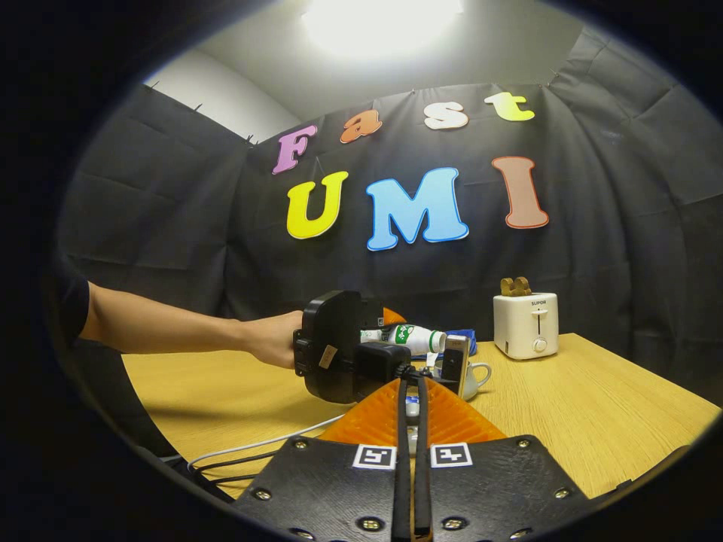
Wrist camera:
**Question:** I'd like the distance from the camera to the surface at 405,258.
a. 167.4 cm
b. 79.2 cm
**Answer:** b.

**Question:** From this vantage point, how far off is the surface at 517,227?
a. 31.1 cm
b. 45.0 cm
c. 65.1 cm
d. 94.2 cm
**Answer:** c.

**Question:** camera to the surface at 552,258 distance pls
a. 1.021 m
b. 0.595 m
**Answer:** b.

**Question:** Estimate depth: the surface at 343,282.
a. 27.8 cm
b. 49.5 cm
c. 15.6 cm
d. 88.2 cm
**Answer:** d.

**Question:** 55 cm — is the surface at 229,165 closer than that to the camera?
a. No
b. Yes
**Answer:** a.

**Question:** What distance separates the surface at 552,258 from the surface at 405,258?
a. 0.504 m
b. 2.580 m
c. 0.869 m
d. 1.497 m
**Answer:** a.

